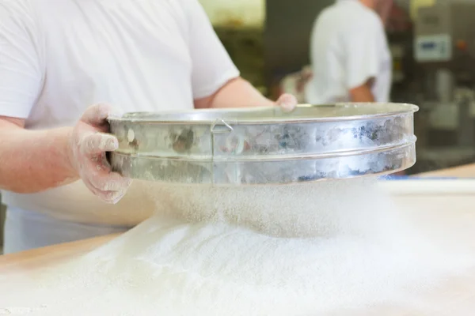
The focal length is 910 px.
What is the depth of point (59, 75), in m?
1.604
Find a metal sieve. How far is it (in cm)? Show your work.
Pixel: (265, 144)
Edge pixels: (111, 153), (415, 139)
Span in the image = √((415 - 111)² + (153 - 139)²) = 304 px
True span ≈ 39.0 cm
Depth = focal length × true span / span in the image = 910 × 39.0 / 304 = 116.7 cm
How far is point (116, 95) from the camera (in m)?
1.639
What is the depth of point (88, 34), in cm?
164.0
